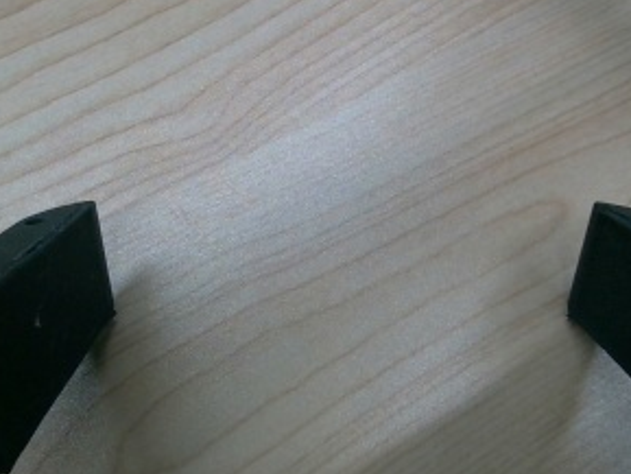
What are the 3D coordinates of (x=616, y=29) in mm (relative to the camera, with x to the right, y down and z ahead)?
(85, -58, 133)

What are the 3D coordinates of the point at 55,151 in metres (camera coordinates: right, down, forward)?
(-0.064, -0.021, 0.116)

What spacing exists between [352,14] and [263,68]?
0.100 feet

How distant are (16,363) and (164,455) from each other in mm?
42

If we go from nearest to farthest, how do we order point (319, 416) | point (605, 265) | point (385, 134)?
1. point (605, 265)
2. point (319, 416)
3. point (385, 134)

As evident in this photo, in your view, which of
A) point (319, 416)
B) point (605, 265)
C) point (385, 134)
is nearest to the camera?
point (605, 265)

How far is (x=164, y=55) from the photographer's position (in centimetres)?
12.5

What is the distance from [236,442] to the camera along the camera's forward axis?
97 millimetres

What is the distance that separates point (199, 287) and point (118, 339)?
2.0 centimetres

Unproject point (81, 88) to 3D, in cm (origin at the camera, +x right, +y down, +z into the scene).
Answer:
(-6.0, -3.8, 12.2)

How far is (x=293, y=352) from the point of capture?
0.103 m

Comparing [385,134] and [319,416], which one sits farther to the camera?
[385,134]

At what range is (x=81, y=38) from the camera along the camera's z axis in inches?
4.97

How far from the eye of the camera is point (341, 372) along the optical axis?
0.102 meters

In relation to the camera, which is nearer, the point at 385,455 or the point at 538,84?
the point at 385,455

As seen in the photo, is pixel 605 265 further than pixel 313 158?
No

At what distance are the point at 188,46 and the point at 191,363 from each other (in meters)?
0.082

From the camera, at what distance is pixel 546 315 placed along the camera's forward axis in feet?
0.351

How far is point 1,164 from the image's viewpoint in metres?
0.114

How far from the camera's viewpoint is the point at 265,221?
0.367ft

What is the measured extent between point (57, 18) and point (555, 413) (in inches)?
6.22

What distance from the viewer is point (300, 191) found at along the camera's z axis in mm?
115

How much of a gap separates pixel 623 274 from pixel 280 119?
0.268ft
